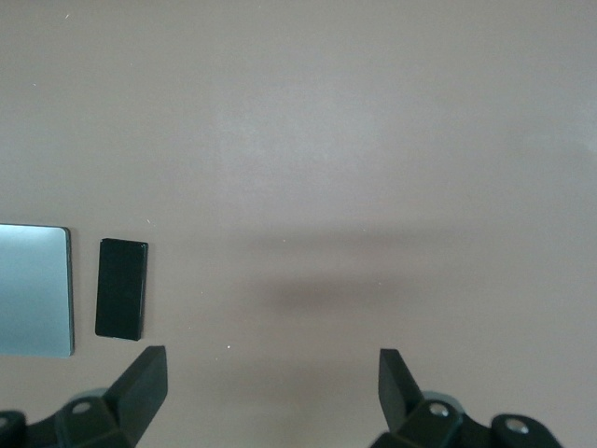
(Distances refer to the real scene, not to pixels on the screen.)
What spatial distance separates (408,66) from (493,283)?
350mm

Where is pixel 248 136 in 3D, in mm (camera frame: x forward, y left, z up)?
(536, 78, 132)

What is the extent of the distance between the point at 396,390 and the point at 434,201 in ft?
1.515

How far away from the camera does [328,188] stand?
0.541 m

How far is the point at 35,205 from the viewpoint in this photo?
0.558 metres

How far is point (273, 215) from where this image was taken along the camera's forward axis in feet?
1.800

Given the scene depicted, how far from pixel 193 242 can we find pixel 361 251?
0.848 ft

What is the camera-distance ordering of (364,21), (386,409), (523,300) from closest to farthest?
1. (386,409)
2. (364,21)
3. (523,300)

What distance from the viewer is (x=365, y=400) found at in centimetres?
58.0

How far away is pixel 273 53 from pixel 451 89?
0.262 m

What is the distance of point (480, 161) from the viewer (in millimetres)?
530

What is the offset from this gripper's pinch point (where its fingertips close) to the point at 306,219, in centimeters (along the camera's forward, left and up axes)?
(38.4, -1.9, 6.8)

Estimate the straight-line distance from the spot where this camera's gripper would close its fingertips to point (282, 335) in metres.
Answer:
0.423

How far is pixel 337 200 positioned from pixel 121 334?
401mm

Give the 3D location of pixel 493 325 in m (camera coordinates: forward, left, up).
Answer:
(0.559, -0.301, -0.156)

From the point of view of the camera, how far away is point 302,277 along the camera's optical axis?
0.559m

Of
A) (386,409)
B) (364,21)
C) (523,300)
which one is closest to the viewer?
(386,409)

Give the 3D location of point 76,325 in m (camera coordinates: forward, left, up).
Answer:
(0.580, 0.364, -0.162)

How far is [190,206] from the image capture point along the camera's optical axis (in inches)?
21.69

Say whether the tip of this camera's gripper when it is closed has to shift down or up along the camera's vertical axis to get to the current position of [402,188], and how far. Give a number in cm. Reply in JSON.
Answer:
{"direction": "up", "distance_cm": 11.5}

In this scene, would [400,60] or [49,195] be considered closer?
[400,60]

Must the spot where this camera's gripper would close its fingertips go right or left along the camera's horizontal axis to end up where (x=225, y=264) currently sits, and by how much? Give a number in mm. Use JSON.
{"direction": "left", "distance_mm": 106}

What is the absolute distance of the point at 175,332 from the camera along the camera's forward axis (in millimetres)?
576

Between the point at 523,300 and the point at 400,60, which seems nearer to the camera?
the point at 400,60

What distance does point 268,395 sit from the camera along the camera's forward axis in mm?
584

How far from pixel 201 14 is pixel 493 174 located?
19.14 inches
